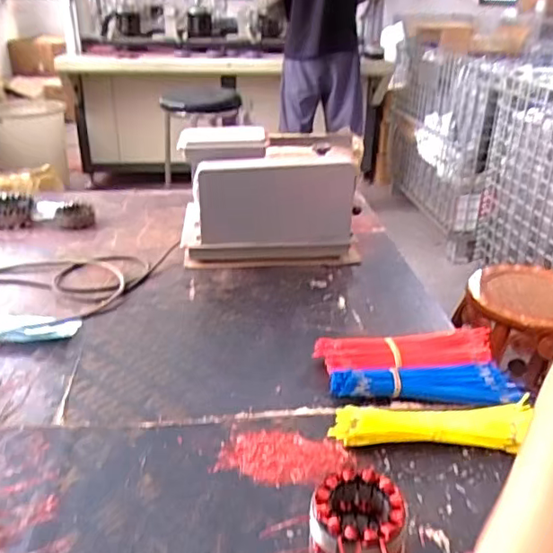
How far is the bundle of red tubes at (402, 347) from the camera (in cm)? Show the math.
Edge pixels: (312, 356), (489, 345)
Actual span ≈ 26.0 cm
Span in the image = √((489 - 312)² + (356 - 345)²) = 177 px
Focal length ≈ 580 px
Distance from the camera = focal length · actual span / span in the image = 580 · 26.0 / 177 = 85.2 cm
